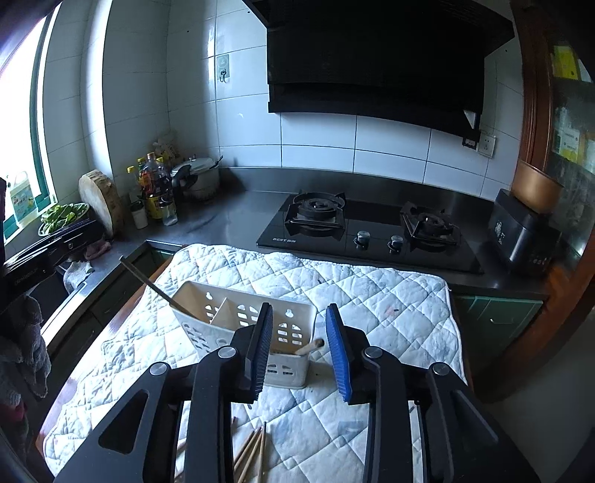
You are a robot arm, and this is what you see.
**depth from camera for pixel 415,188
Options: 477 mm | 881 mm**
881 mm

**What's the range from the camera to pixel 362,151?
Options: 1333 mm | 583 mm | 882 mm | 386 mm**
882 mm

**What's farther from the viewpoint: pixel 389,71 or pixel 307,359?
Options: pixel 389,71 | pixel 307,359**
pixel 389,71

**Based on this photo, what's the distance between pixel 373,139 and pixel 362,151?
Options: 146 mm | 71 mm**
71 mm

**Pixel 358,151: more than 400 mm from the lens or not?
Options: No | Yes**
Yes

